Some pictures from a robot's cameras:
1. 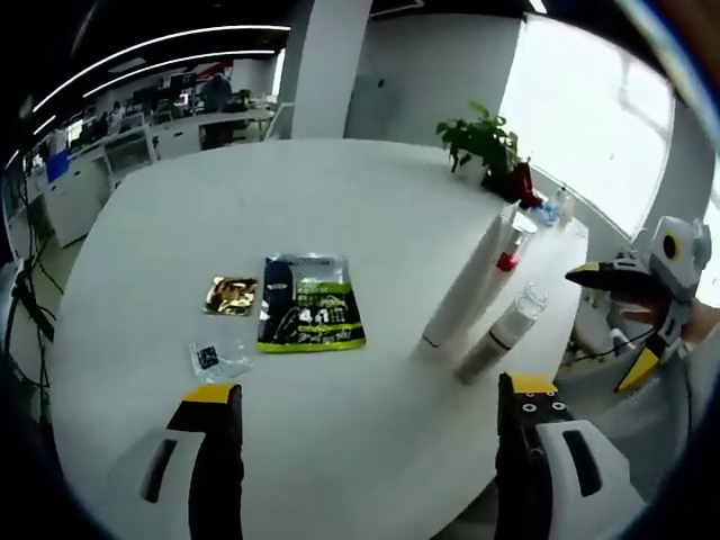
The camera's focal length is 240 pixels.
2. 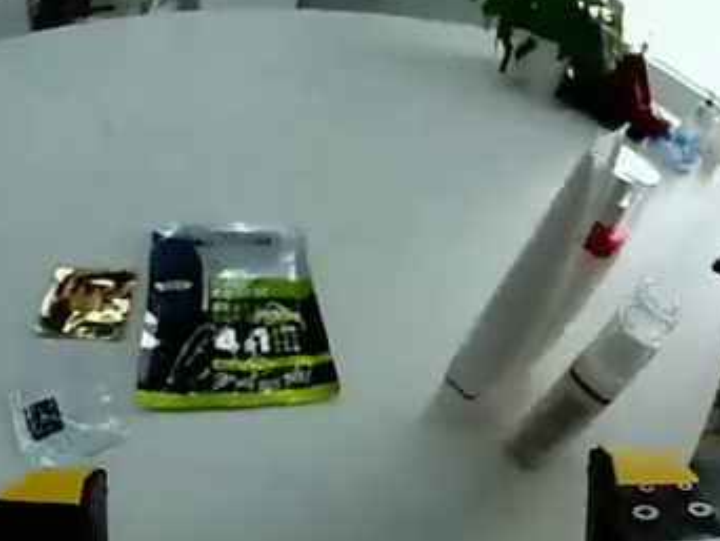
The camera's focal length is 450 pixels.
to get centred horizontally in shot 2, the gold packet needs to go right.
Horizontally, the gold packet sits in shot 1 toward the left.
